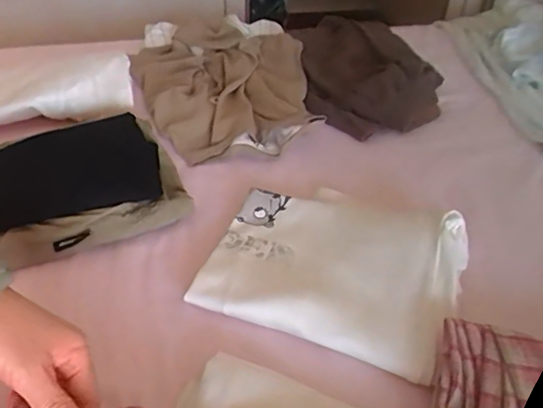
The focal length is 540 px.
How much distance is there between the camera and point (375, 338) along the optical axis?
462mm

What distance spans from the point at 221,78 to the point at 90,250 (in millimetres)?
348

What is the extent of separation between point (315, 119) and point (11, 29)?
872 mm

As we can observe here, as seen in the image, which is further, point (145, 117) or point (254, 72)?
point (254, 72)

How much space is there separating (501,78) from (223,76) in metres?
0.43

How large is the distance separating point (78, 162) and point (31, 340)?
307 millimetres

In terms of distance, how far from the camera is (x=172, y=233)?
1.832 feet

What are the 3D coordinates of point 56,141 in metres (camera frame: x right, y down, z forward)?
(-0.244, -0.071, 0.609)

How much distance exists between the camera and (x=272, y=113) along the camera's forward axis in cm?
69.8

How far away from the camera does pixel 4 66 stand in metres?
0.75

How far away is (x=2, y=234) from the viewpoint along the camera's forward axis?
511 mm

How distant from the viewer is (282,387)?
424 millimetres

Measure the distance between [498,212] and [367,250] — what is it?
9.03 inches

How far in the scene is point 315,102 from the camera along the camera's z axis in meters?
0.76

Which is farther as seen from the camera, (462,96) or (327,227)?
(462,96)

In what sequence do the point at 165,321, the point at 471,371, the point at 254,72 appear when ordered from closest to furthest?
the point at 471,371 → the point at 165,321 → the point at 254,72

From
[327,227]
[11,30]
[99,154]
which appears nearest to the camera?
[327,227]

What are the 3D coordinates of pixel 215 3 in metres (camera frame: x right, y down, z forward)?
(-0.131, -0.468, 1.252)

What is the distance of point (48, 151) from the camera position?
603mm

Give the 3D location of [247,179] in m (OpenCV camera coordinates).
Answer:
(-0.028, -0.028, 0.610)

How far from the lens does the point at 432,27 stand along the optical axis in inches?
39.81

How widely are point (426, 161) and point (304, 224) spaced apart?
0.22 m

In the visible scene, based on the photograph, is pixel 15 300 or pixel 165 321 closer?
pixel 15 300
